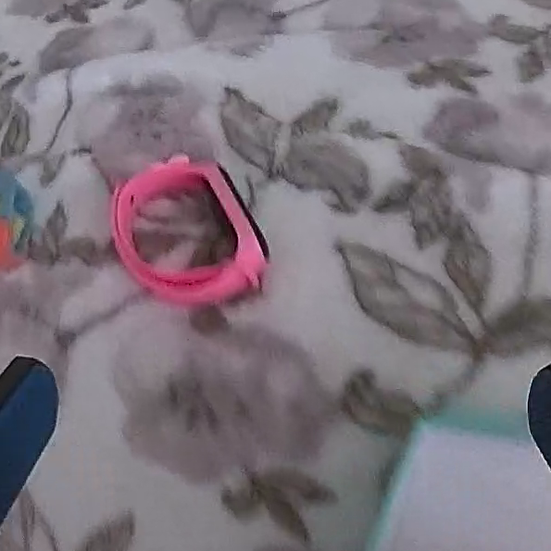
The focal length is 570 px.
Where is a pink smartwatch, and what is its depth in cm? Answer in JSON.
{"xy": [208, 284], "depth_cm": 19.0}
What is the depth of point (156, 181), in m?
0.22
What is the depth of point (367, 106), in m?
0.24
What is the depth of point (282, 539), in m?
0.16
